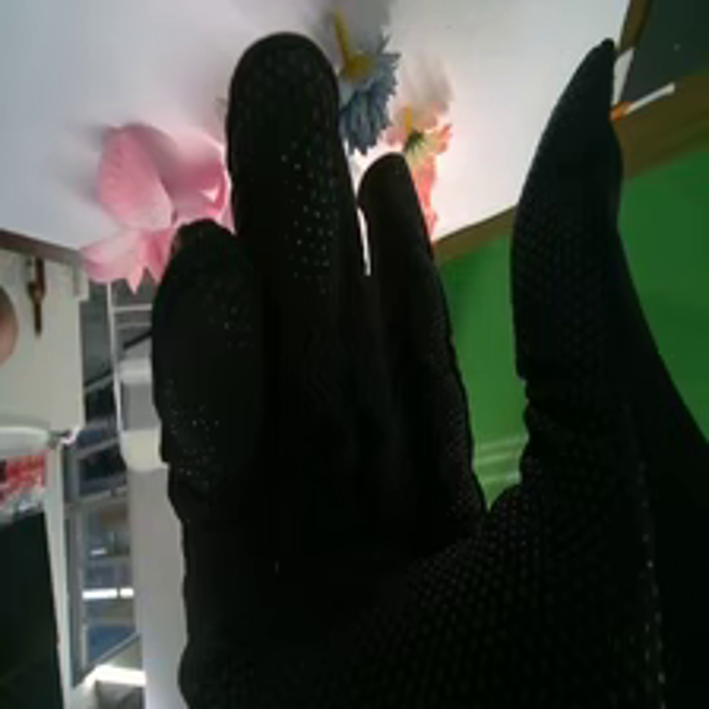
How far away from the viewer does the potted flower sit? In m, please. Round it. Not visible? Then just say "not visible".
not visible
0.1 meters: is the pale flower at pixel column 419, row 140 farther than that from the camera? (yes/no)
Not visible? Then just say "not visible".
yes
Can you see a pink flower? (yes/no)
yes
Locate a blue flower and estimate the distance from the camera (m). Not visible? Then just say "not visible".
column 368, row 99, 0.13 meters
